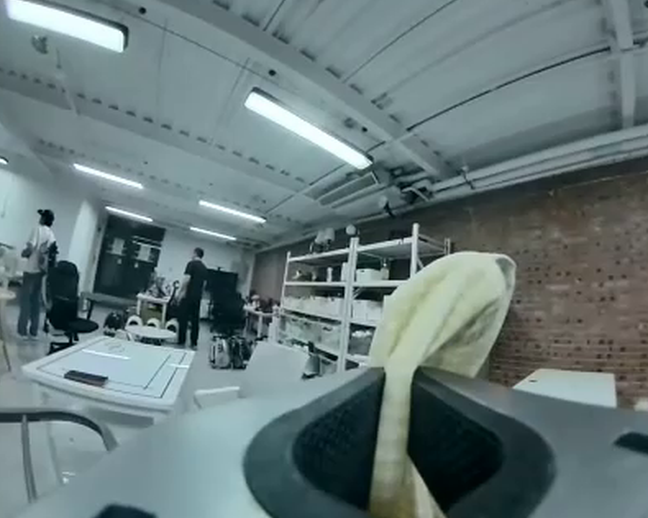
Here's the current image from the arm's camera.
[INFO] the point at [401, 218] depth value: 3366 mm
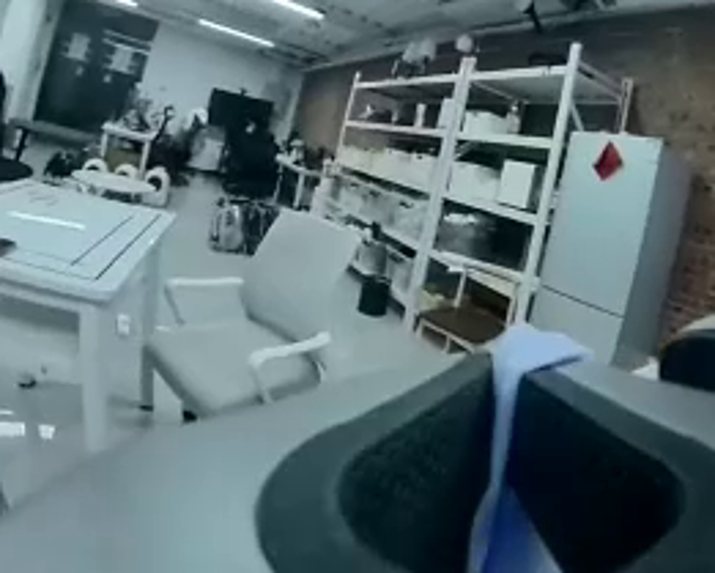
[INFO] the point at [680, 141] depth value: 1766 mm
